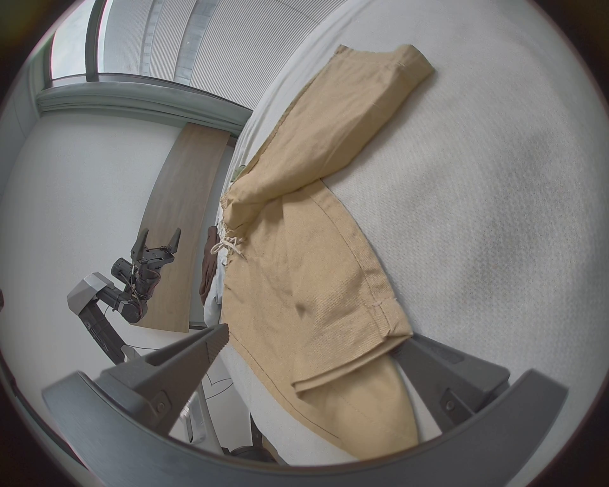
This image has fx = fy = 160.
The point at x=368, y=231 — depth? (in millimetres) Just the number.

106

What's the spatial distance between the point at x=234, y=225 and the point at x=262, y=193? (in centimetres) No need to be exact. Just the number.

15

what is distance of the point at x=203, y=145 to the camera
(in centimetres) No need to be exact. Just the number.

102

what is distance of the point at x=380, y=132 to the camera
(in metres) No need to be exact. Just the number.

0.10

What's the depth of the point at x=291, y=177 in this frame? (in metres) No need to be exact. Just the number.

0.16

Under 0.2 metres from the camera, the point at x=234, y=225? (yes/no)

No.

